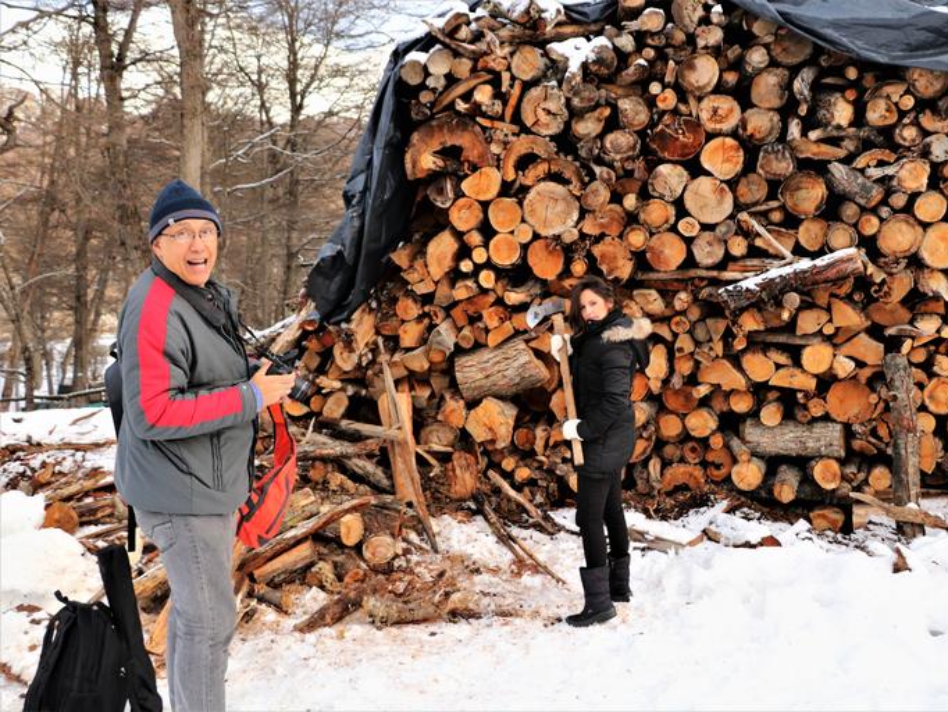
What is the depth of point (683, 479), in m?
5.062
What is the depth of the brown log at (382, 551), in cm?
415.6
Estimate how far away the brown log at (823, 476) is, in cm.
484.8
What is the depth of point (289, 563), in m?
3.932
